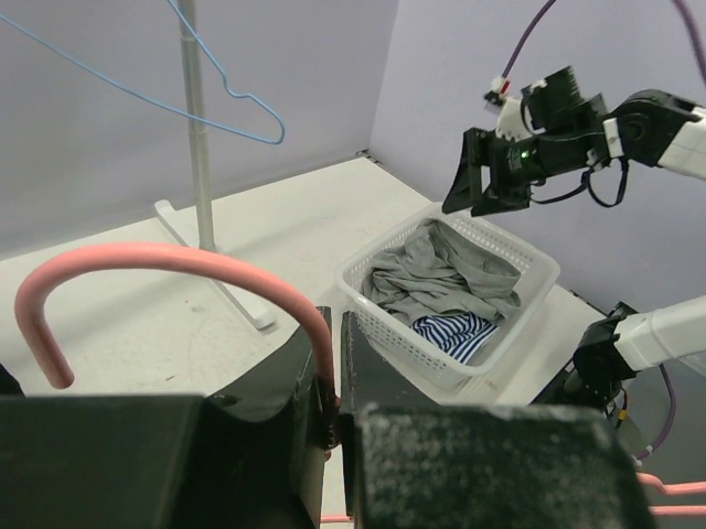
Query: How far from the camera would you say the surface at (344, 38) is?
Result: Roughly 0.943 meters
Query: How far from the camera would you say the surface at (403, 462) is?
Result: Roughly 0.031 meters
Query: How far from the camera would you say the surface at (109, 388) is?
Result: Roughly 0.566 meters
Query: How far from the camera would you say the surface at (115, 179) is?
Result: Roughly 0.786 meters
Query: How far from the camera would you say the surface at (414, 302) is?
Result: Roughly 0.666 meters
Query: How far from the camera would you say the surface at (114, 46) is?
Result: Roughly 0.662 meters
